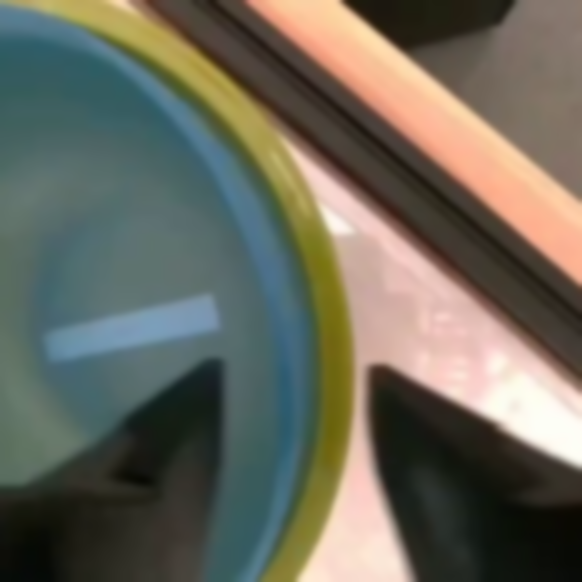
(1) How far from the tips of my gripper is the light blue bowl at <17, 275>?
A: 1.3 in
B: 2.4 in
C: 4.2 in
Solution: C
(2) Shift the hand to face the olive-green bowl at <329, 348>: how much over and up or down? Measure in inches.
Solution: Right by 0.3 in, up by 0.1 in.
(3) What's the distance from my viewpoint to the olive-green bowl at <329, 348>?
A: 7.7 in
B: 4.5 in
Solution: B
